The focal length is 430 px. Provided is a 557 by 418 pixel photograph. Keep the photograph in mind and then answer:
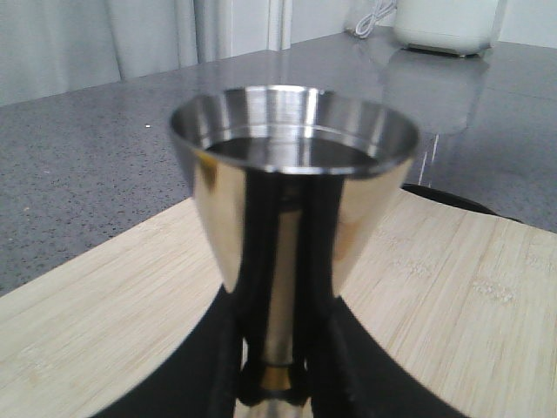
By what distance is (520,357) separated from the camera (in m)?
0.186

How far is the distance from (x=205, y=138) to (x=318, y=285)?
4.1cm

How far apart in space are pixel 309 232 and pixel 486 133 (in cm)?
49.1

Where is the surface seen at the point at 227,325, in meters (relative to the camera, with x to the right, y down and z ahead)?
(-0.011, 0.028, 0.089)

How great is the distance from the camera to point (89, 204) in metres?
0.308

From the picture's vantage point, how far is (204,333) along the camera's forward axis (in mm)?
86

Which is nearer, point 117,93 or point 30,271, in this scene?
point 30,271

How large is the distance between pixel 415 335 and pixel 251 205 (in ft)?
0.519

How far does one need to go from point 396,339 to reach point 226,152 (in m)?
0.137

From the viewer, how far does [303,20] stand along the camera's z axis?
0.930m

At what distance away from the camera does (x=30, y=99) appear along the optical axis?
51.3 cm

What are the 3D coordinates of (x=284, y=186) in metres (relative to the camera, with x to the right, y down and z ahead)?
(0.001, -0.001, 0.060)

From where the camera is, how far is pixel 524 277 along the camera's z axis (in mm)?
235

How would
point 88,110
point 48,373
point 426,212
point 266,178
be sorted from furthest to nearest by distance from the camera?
point 88,110, point 426,212, point 48,373, point 266,178

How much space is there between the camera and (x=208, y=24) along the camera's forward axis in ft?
2.345

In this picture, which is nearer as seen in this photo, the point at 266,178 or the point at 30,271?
the point at 266,178

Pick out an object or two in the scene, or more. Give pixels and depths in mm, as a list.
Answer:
- white appliance [447, 22]: 856 mm

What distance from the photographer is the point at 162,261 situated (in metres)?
0.231
